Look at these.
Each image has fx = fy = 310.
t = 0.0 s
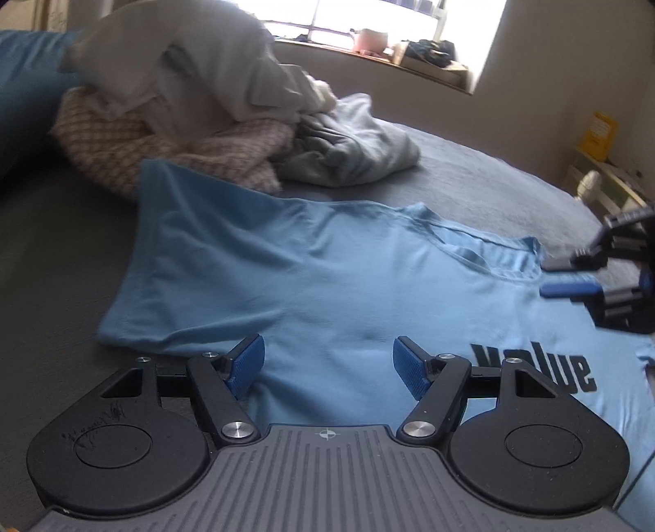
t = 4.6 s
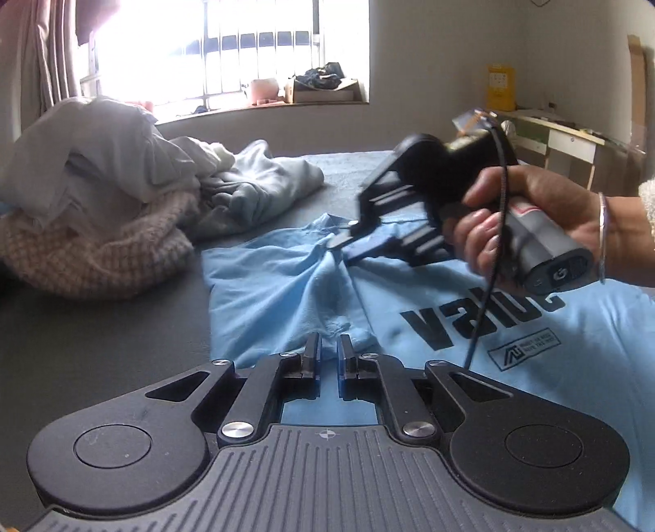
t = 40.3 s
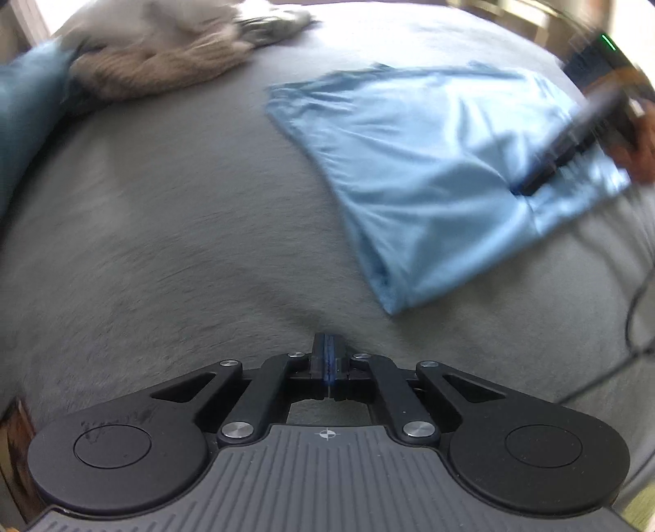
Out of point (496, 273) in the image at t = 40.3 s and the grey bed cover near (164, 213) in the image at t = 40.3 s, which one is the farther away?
The grey bed cover near (164, 213) in the image at t = 40.3 s is farther.
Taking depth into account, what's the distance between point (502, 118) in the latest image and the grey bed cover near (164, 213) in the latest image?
Straight line: 374mm.
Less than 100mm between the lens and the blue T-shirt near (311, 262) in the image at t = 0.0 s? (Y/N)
N
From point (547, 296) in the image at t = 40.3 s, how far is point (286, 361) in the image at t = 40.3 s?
About 190mm.
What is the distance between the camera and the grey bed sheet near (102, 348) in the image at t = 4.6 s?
Around 211mm.
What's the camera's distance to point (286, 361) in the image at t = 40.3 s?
Estimated at 96mm.
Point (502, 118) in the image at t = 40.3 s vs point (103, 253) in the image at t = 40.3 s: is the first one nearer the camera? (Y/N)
N
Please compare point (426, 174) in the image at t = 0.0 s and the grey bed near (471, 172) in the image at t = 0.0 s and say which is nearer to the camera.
That would be point (426, 174) in the image at t = 0.0 s.
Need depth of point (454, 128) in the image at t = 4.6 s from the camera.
It's about 1542mm away.
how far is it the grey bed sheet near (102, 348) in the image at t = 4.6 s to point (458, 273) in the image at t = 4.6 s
Around 348mm.
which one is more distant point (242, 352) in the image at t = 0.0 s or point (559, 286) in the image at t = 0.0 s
Point (559, 286) in the image at t = 0.0 s, I'd say.
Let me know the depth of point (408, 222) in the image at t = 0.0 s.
Depth: 341mm.
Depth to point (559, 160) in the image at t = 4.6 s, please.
Looks like 1196mm.
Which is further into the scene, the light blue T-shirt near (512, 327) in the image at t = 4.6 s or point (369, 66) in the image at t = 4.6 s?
Point (369, 66) in the image at t = 4.6 s, I'd say.
